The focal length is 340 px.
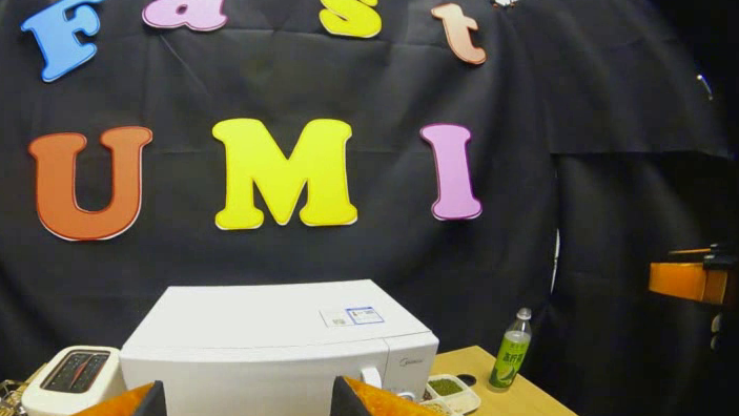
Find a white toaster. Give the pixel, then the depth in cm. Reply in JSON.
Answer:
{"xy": [69, 381], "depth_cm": 24.7}

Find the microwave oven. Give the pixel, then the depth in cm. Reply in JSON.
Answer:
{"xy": [272, 362], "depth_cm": 31.3}

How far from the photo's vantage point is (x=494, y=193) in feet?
3.099

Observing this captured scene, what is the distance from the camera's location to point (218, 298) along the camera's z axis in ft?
1.516

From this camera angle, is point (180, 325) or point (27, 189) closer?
point (180, 325)

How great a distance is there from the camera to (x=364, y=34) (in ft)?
2.736

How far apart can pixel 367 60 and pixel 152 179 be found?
64.5cm

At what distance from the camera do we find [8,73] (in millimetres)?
389

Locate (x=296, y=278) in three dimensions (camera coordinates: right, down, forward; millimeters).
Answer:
(-164, 186, 747)

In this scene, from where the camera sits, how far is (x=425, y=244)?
861 millimetres

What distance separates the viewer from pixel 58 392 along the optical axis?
21.7 cm

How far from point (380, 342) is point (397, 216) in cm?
50.3

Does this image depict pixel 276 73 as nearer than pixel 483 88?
Yes

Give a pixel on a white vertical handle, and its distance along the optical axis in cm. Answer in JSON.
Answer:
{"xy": [369, 375], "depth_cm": 34.8}

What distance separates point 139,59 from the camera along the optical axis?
1.892 ft

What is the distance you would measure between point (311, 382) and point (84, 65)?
86.8 centimetres

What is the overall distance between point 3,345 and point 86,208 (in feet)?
1.623

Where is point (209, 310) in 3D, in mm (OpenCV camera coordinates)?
(-219, 165, 411)

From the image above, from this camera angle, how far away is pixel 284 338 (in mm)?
357

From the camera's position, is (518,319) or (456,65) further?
(456,65)
